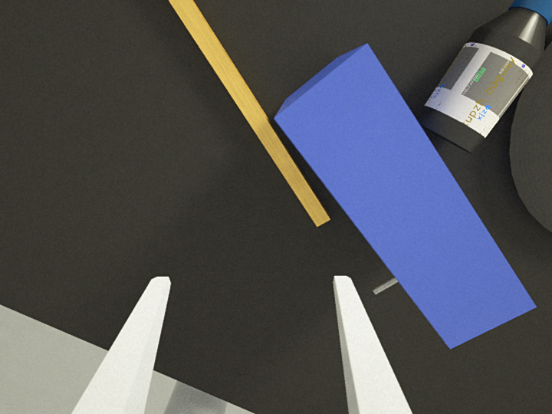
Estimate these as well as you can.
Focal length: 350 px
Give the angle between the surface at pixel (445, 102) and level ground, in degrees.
53

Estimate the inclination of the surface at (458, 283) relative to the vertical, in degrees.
90

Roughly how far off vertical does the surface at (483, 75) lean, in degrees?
63

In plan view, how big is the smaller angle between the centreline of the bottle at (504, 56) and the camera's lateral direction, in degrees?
62

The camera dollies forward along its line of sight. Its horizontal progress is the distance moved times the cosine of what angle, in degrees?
69

